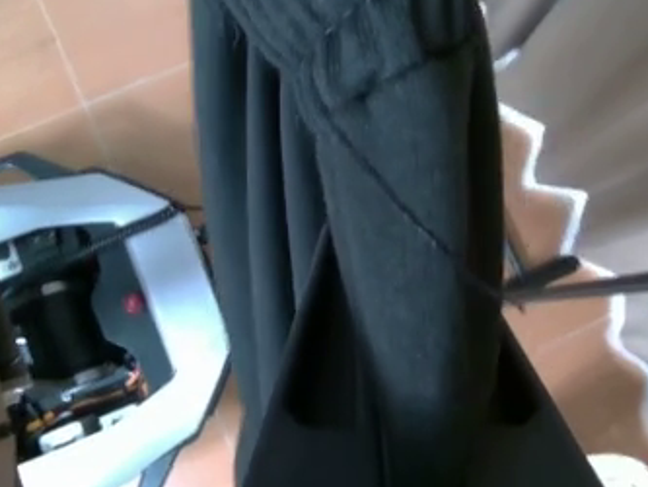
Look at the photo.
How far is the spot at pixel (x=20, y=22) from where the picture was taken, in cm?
133.1 cm

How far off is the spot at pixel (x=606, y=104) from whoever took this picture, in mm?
1019 mm

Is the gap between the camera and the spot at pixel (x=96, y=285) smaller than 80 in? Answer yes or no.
yes

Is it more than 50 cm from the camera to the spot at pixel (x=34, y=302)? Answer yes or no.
yes

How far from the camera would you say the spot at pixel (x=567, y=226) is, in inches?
51.6 in

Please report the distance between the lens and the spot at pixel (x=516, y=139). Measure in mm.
1330 mm

